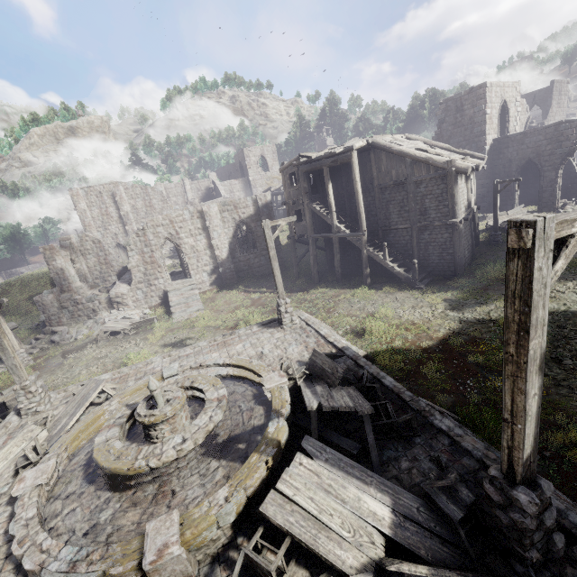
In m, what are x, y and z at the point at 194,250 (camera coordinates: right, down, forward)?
(-8.48, -3.45, 25.95)

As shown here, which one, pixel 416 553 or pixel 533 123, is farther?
pixel 533 123

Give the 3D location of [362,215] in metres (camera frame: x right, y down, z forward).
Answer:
(4.97, -4.85, 19.27)

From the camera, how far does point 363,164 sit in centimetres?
2033

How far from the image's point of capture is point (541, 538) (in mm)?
3943

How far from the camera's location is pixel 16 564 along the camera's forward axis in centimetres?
547

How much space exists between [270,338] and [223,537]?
7.63 m

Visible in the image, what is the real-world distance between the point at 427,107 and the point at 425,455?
80.1 meters

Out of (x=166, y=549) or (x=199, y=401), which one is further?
(x=199, y=401)

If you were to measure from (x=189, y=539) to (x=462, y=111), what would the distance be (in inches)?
1366

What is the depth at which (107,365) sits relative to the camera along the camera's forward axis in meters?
16.7

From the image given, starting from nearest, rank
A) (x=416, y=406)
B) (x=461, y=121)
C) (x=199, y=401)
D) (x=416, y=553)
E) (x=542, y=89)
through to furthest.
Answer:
(x=416, y=553), (x=416, y=406), (x=199, y=401), (x=461, y=121), (x=542, y=89)

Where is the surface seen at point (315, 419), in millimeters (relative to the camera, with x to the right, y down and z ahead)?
(612, 2920, 6422)

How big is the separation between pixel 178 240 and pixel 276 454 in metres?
22.9

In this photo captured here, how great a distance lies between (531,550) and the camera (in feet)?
12.8

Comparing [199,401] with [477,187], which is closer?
[199,401]

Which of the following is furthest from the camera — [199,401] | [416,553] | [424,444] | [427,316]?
[427,316]

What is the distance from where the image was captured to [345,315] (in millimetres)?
16578

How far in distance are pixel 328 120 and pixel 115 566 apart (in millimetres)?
84088

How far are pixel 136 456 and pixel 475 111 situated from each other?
33.9 meters

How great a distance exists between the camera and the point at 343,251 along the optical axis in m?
23.9

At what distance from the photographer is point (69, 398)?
11.0 metres

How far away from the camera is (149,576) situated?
14.5 ft
